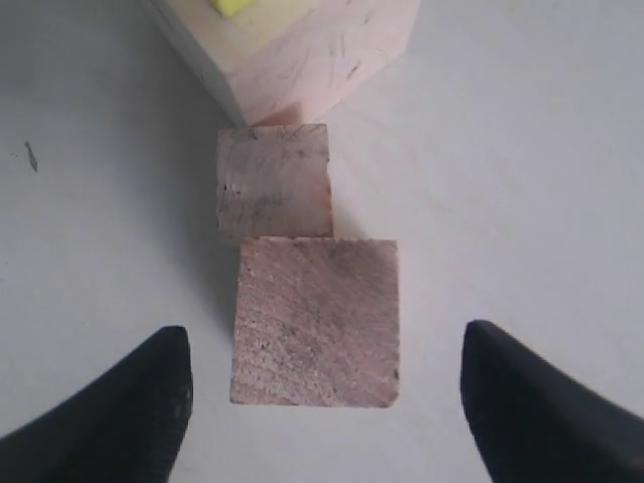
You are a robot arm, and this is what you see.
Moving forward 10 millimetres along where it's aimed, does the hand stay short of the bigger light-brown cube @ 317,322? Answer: yes
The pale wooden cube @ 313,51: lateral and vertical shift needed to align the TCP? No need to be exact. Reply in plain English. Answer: Correction is 3 millimetres to the left and 69 millimetres up.
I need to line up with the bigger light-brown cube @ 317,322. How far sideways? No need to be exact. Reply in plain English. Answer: Maybe 2 millimetres to the left.
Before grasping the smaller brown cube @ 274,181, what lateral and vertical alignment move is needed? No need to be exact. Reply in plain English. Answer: Translate 16 millimetres to the left and 29 millimetres up.
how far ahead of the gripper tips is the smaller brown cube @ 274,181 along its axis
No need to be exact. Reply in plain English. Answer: I'd say 57 millimetres.
